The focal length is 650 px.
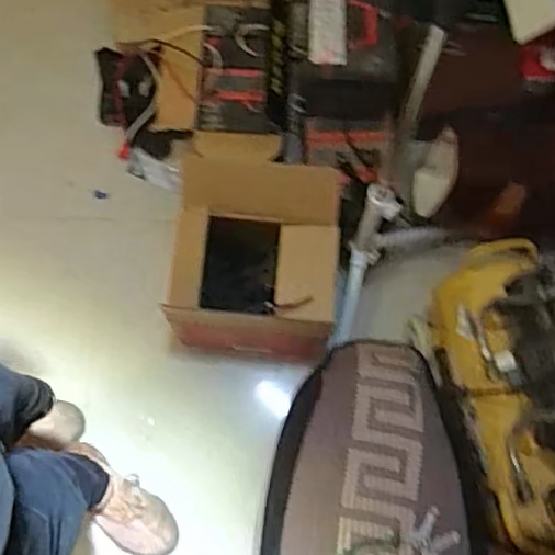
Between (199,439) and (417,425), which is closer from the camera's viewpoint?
(417,425)

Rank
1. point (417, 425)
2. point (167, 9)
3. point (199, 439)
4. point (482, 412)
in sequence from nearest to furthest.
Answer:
point (417, 425), point (482, 412), point (199, 439), point (167, 9)

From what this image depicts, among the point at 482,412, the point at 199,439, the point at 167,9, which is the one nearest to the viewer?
the point at 482,412

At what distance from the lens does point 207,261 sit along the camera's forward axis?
1.257 m

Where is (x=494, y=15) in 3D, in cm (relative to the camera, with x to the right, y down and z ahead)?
(43.4, -52.8, 132.9)

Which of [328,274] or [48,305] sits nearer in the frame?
[328,274]

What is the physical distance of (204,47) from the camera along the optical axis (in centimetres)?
137.6

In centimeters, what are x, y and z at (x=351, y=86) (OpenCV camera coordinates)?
(14.0, -36.7, 125.1)

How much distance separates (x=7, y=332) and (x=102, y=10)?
0.817 m

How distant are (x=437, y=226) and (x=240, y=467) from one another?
622mm

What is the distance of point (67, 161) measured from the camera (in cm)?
152.7

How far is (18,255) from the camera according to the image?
4.746ft

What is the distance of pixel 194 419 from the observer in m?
1.340

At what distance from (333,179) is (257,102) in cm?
28.4

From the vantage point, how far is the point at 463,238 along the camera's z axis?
1.386 metres

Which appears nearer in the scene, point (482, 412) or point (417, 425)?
point (417, 425)

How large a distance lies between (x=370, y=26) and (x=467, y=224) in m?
0.435

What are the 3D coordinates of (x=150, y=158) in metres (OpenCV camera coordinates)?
(-0.299, -0.281, 1.521)

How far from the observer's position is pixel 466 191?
132.6cm

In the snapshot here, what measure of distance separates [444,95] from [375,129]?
0.670 feet

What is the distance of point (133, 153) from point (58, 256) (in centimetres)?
29.8

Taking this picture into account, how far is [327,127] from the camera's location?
54.77 inches

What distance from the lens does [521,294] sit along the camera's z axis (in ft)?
3.364
